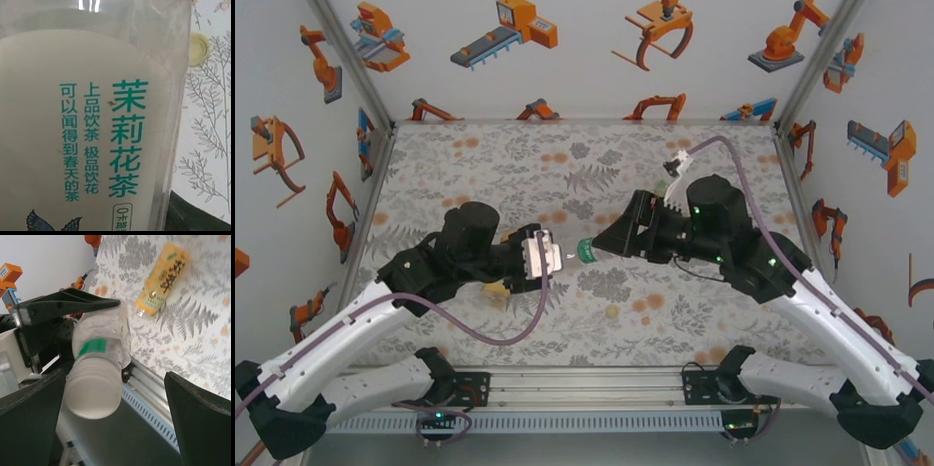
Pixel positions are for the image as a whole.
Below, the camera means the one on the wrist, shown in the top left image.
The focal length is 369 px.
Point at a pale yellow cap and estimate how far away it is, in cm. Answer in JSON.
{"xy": [198, 49], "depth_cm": 35.9}
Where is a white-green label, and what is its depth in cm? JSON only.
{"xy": [62, 143], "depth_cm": 7.6}
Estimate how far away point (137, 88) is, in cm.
7.0
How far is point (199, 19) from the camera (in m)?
0.361
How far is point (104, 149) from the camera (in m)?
0.077
